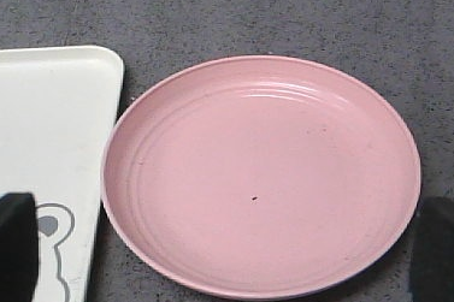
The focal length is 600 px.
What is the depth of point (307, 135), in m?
0.412
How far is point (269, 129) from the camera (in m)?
0.417
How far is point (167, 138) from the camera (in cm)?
41.0
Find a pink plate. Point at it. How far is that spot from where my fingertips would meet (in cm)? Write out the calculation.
Where the fingertips would meet: pixel (230, 238), depth ≈ 12.0 cm
Pink plate: pixel (261, 175), depth ≈ 38.8 cm
Forward = object depth − fingertip depth = 38.8 − 12.0 = 26.8 cm
Right of the fingertips ≈ 2.1 cm
Down from the fingertips ≈ 2.6 cm
Straight-line distance = √(forward² + right² + down²) = √(26.8² + 2.1² + 2.6²) = 27.0 cm
